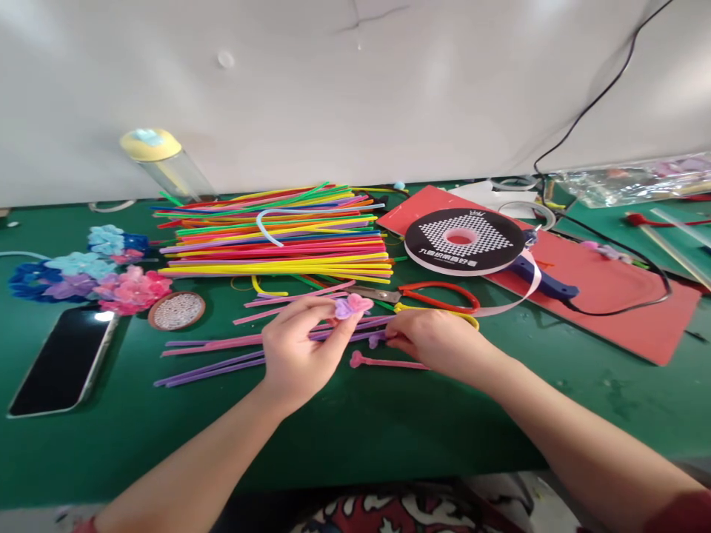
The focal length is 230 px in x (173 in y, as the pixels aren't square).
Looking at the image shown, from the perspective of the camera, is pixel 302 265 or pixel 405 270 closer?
pixel 302 265

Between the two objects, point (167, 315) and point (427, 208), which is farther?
point (427, 208)

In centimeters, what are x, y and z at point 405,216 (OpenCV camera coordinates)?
(8.3, -11.1, 39.8)

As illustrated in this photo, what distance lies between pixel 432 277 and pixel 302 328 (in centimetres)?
23.0

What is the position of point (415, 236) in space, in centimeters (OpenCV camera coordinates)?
(8.9, -5.9, 35.0)

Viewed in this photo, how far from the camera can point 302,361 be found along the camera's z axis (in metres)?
0.166

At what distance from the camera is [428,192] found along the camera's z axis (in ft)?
1.398

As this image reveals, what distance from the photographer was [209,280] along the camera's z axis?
0.332 m

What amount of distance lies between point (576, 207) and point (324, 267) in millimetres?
461

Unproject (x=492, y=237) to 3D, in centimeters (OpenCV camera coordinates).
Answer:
(18.7, -5.3, 33.1)

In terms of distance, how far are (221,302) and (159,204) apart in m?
0.352

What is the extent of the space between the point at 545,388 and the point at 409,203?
353mm

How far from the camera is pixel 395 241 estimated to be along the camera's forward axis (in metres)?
0.381

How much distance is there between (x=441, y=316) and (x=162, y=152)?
434mm

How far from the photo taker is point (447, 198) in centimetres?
42.1

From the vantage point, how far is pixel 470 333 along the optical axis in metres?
0.213

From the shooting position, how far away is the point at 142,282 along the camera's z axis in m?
0.275

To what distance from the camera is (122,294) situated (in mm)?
264

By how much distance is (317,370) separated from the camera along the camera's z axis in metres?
0.172

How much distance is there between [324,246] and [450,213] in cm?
20.5
